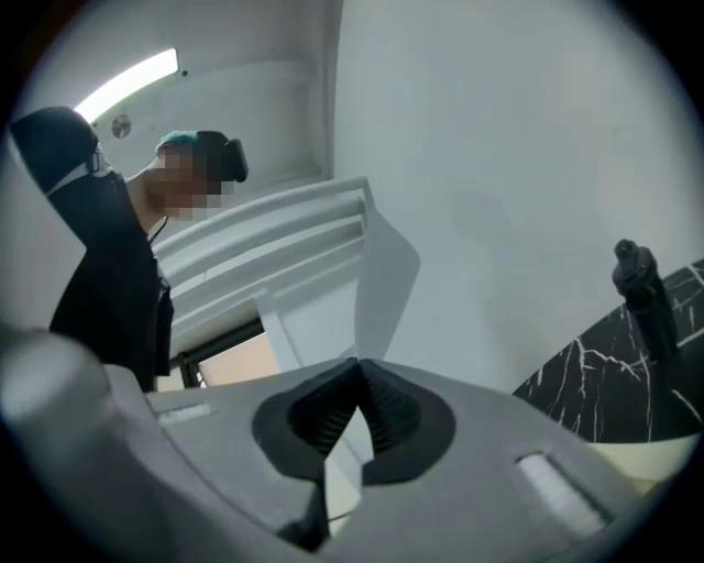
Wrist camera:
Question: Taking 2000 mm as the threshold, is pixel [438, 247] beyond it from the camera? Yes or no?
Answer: no

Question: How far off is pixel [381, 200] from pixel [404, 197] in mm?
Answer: 232 mm

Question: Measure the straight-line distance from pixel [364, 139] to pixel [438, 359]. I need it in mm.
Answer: 1598 mm

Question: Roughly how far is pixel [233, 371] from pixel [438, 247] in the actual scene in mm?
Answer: 1761 mm

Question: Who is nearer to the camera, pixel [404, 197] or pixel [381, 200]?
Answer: pixel [404, 197]

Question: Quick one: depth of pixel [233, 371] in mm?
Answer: 1104 mm

